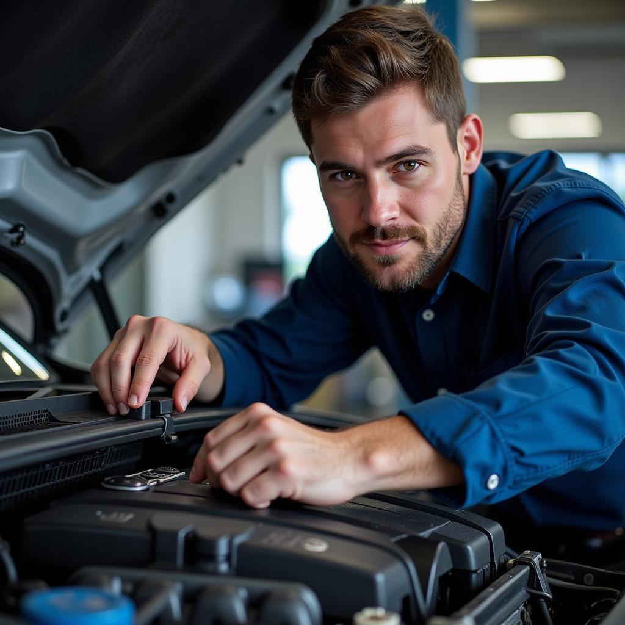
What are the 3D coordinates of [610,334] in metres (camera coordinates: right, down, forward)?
(0.35, 0.03, 0.92)

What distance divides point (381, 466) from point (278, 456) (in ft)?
0.34

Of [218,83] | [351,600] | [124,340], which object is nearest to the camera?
[351,600]

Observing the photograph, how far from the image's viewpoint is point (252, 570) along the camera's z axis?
0.70 meters

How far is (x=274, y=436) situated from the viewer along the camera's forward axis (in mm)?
769

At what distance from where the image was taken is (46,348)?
5.26 feet

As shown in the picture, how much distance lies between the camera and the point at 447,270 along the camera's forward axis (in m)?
1.36

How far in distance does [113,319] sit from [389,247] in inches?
24.0

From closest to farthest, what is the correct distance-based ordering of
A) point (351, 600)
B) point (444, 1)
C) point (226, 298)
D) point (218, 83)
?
point (351, 600) → point (218, 83) → point (444, 1) → point (226, 298)

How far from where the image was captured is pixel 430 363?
1.42 meters

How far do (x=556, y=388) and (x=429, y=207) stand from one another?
46cm

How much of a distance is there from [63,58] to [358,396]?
22.8 ft

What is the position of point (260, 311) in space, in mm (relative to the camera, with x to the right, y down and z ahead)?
(-554, -10, 8406)

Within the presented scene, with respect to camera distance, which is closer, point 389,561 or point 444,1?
point 389,561

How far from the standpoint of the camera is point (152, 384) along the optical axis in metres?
1.27

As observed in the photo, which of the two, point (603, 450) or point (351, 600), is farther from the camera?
point (603, 450)

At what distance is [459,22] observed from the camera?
9.55 ft

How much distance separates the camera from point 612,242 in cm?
109

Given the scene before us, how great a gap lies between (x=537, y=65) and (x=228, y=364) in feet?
23.2

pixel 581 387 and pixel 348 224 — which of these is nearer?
pixel 581 387

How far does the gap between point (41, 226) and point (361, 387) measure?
6.69 m

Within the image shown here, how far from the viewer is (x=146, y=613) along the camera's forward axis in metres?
0.61

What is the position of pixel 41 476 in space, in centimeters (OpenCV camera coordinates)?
(-30, 18, 88)
